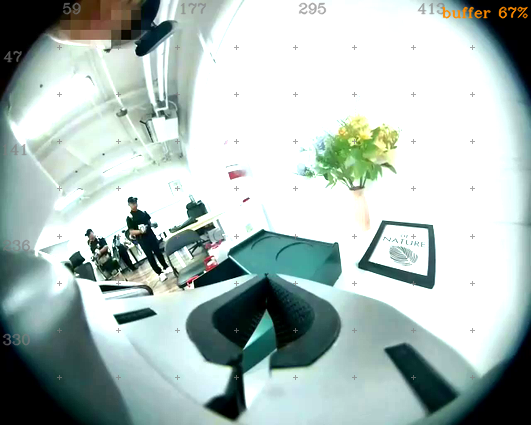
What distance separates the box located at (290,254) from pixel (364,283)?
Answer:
0.16 metres
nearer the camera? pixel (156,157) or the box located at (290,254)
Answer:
The box located at (290,254)
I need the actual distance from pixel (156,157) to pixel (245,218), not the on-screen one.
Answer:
4.61 metres
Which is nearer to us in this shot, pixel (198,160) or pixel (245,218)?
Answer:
Pixel (245,218)
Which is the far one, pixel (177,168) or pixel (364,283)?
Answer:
Pixel (177,168)
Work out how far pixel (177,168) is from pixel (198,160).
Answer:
2.57 metres
